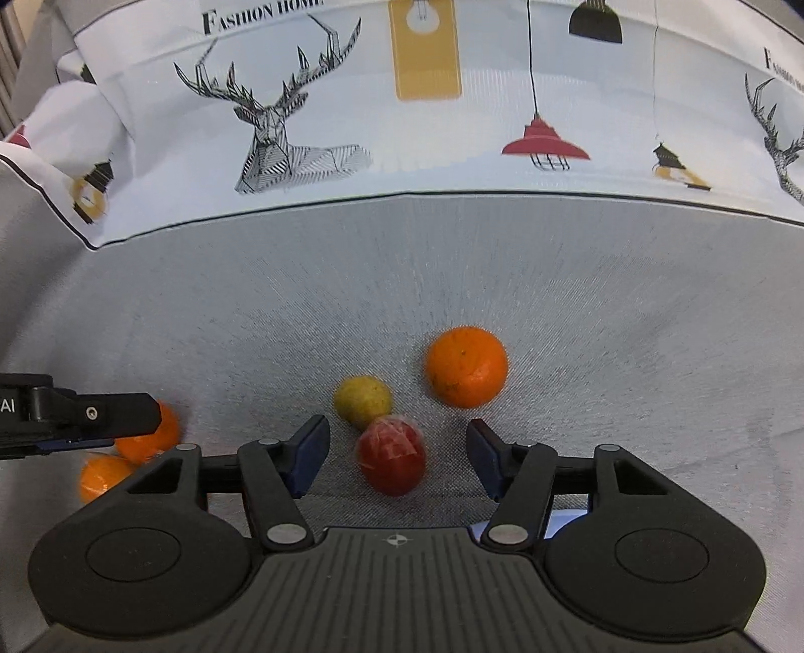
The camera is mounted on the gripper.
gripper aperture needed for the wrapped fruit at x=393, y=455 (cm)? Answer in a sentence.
From the image, the width of the wrapped fruit at x=393, y=455 is estimated at 3.0 cm.
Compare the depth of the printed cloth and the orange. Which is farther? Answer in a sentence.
In this photo, of the printed cloth and the orange, the more distant one is the printed cloth.
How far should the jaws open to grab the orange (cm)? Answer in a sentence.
The real-world width of the orange is close to 3.9 cm.
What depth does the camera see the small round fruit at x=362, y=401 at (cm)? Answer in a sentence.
The camera sees the small round fruit at x=362, y=401 at a depth of 17.3 cm.
